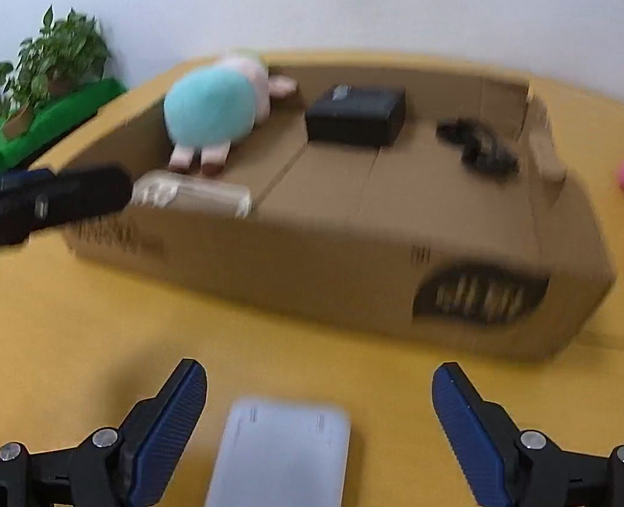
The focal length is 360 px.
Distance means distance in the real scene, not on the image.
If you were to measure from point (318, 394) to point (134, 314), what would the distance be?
158mm

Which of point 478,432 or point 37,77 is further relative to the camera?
point 37,77

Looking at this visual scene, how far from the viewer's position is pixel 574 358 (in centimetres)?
19.2

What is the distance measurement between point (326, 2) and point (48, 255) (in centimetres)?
78.9

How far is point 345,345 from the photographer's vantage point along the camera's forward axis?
0.734 feet

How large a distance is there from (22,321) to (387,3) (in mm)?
905

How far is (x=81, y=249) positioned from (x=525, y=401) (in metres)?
0.387

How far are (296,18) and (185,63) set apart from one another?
36.9cm

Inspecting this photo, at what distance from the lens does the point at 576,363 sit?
18.9 cm

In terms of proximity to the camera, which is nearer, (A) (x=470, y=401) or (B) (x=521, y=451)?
(B) (x=521, y=451)

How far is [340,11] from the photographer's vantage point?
28.53 inches

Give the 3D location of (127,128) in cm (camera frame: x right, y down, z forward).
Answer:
(-20.3, -13.8, 34.2)

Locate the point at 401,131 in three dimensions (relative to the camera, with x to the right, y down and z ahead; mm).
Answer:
(109, -149, 413)

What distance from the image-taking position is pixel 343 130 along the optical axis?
37.8 cm

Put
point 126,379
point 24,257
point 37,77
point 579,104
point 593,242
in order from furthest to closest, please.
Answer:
point 37,77 → point 579,104 → point 24,257 → point 126,379 → point 593,242

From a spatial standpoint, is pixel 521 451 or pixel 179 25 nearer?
pixel 521 451

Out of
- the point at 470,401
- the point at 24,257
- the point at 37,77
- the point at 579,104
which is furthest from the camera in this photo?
the point at 37,77

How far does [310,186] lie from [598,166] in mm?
387

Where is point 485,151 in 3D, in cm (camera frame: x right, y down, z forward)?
(18.2, -10.8, 33.7)

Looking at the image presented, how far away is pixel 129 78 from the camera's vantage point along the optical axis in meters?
1.064

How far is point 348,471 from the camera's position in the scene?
6.55 inches

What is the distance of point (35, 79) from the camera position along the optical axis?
0.826m

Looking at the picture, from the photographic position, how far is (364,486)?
6.25 inches
